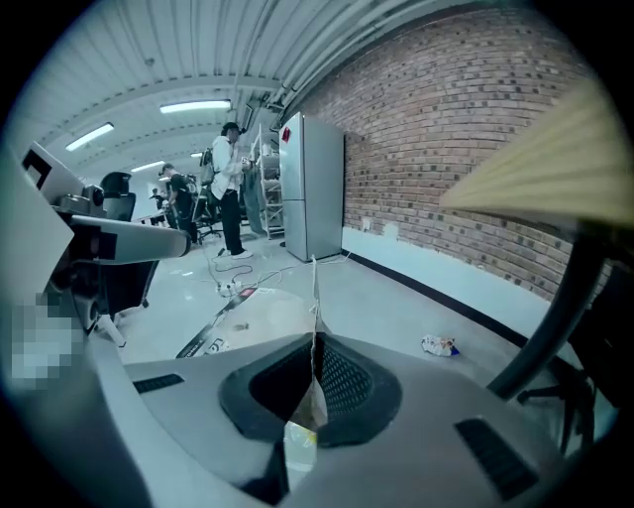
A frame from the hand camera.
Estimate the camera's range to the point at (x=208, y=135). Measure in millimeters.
Maybe 2862mm.
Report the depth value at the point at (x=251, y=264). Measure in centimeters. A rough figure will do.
About 166cm.
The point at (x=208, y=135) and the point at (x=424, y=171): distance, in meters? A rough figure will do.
About 5.06m.
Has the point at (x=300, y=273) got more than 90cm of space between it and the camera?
Yes.
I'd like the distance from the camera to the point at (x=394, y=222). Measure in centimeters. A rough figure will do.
It's roughly 124cm from the lens.
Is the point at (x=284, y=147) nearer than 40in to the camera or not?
No.
